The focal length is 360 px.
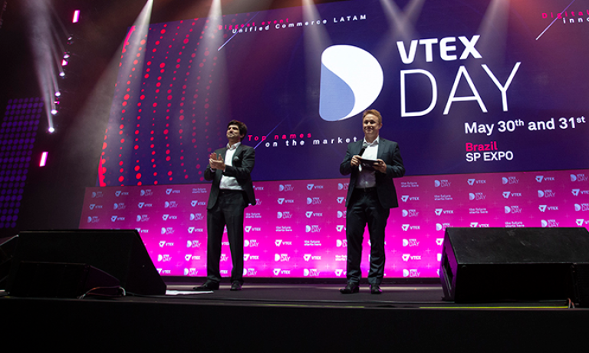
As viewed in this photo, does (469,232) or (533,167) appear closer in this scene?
(469,232)

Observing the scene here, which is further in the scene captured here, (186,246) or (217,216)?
(186,246)

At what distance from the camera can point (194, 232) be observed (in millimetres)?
4305

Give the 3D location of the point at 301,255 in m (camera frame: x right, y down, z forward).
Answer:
(0.07, 0.89, 4.00)

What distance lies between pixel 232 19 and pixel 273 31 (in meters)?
0.63

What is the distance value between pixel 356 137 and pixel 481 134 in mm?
1364

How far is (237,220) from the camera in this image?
118 inches

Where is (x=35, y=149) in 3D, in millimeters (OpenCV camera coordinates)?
(-3552, -374, 4914)

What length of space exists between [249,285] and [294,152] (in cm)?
160

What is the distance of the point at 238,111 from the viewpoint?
4547mm

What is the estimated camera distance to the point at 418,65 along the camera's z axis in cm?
427

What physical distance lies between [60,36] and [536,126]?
6399 mm

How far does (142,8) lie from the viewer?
5348mm

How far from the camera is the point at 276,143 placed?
4.35 metres

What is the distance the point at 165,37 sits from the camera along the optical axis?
509 cm

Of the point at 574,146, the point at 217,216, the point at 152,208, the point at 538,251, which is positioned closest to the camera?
the point at 538,251

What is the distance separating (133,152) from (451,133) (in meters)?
3.92

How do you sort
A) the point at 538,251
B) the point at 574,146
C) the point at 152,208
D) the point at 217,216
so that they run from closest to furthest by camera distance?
the point at 538,251 < the point at 217,216 < the point at 574,146 < the point at 152,208

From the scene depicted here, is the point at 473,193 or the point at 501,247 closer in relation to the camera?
the point at 501,247

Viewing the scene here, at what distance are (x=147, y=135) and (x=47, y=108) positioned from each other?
1.63 metres

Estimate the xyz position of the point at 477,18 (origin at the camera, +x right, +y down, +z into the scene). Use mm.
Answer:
(2197, -1902, 4301)

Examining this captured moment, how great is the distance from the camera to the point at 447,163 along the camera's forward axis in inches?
157

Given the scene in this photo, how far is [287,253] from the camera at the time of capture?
4.03m
